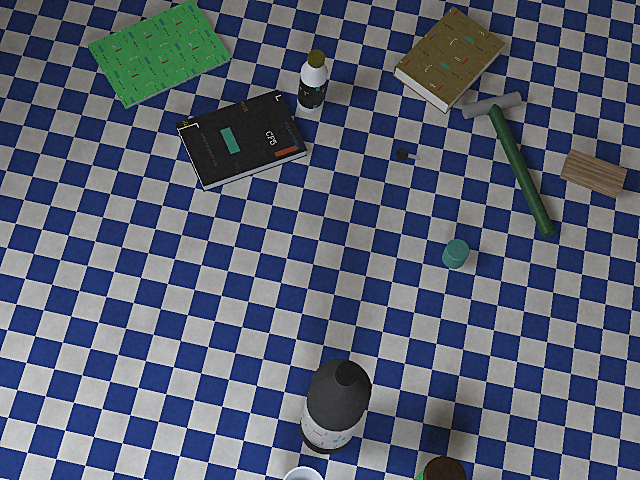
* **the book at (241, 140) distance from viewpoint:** 1.94 m.
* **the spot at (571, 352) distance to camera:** 1.85 m.
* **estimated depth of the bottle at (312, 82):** 1.90 m.
